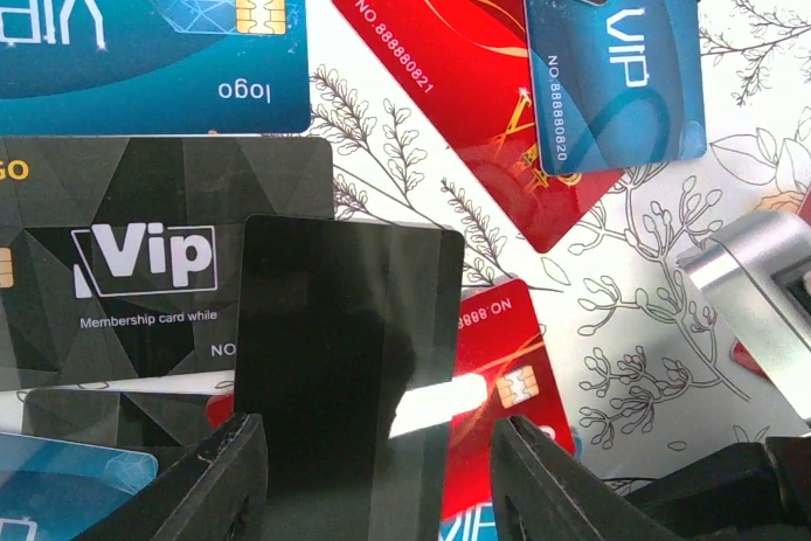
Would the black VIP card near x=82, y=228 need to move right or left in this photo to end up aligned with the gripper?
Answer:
right
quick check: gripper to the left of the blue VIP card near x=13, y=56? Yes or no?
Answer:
no
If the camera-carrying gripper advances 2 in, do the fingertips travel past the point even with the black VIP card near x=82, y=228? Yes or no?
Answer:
yes
